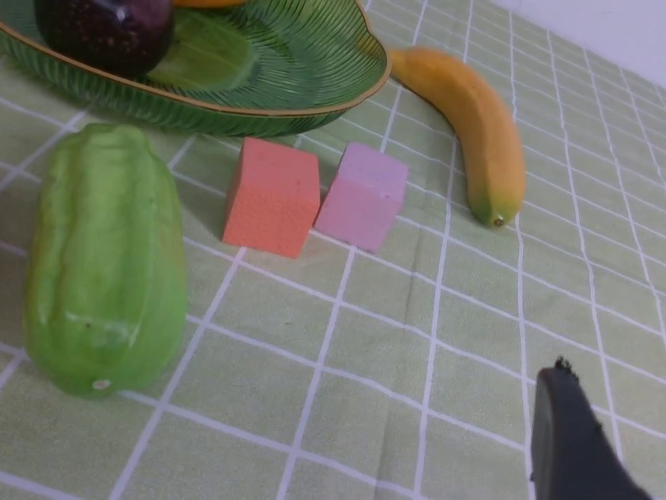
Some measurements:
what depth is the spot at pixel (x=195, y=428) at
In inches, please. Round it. 9 inches from the camera.
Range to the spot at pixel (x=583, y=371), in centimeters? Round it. Estimated at 31 centimeters.
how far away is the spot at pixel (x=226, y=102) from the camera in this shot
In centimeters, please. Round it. About 36 centimeters.
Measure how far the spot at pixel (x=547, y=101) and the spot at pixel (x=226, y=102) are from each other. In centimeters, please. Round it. Somewhere around 32 centimeters.
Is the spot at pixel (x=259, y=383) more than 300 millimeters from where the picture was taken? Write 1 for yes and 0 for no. 0
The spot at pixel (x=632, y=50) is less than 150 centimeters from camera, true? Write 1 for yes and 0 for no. 1
